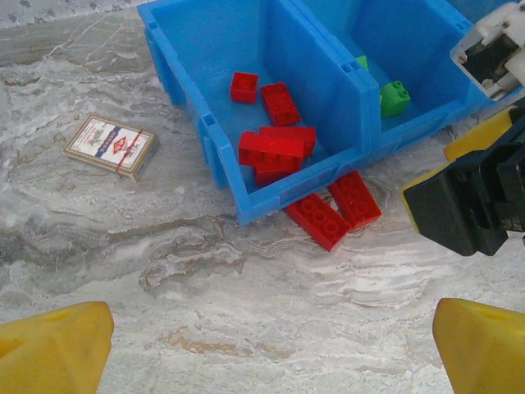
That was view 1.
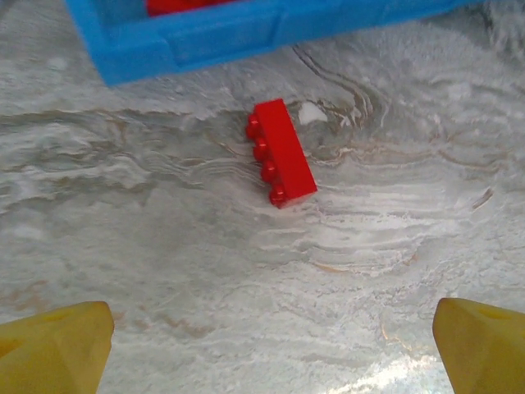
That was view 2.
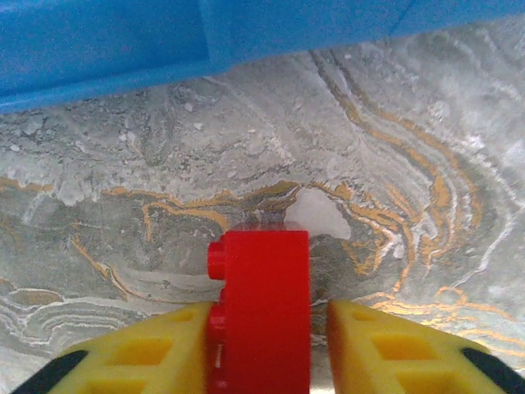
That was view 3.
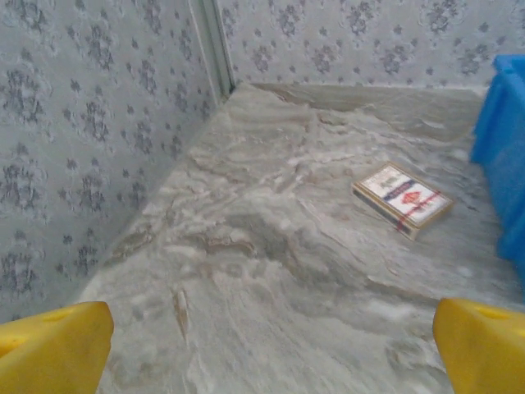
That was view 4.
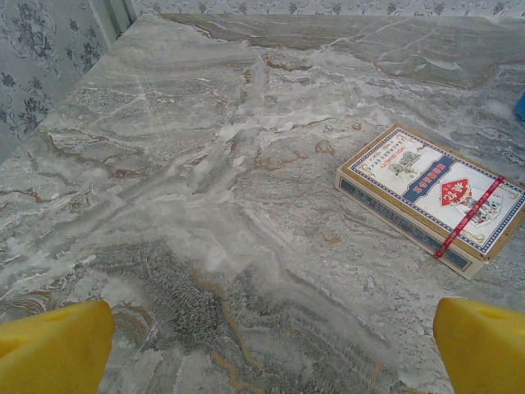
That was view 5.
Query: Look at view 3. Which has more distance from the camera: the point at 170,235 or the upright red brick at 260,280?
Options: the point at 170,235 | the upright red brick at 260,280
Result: the point at 170,235
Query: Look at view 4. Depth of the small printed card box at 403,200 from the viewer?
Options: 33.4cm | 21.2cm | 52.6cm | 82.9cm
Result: 33.4cm
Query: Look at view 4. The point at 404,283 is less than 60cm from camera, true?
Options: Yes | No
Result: Yes
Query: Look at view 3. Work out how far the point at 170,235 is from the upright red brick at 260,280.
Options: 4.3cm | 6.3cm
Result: 4.3cm
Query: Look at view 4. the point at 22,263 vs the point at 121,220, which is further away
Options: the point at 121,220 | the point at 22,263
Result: the point at 121,220
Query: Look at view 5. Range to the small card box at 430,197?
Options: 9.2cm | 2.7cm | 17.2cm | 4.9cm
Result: 17.2cm
